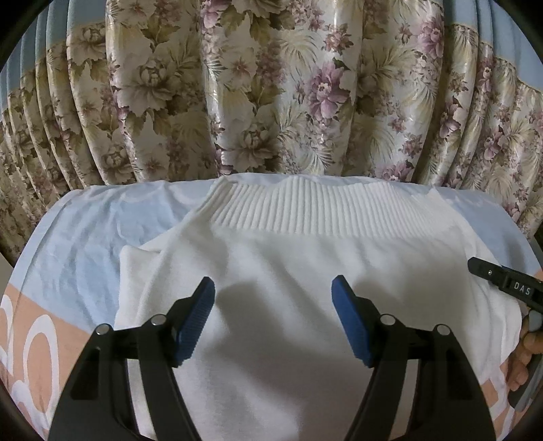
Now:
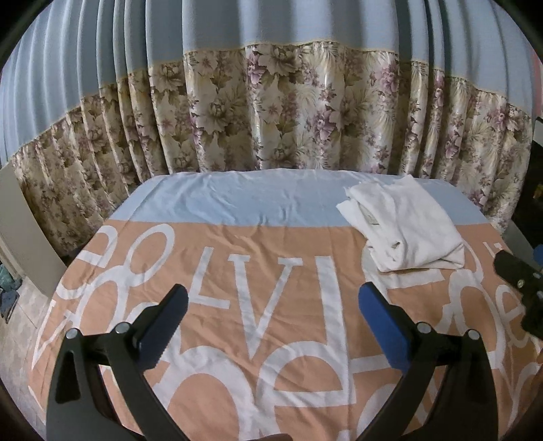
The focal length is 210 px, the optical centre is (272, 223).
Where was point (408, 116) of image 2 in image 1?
[447, 96]
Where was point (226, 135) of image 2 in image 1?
[169, 114]
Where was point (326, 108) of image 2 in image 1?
[336, 63]
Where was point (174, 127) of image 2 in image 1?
[100, 111]
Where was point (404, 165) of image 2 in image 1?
[435, 164]
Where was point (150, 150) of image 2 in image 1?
[74, 148]
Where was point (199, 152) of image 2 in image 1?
[127, 145]
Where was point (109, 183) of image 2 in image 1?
[44, 193]
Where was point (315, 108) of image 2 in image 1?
[314, 65]
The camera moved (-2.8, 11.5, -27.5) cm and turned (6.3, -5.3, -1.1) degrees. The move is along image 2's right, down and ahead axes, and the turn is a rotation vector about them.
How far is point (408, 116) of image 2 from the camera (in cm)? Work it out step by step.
Match in image 1: (447, 96)
Lens distortion: too large to triangulate
Depth by eye ≈ 56.0 cm
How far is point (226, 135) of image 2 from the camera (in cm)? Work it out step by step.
Match in image 1: (169, 114)
Lens distortion: too large to triangulate
Depth by eye ≈ 72.5 cm
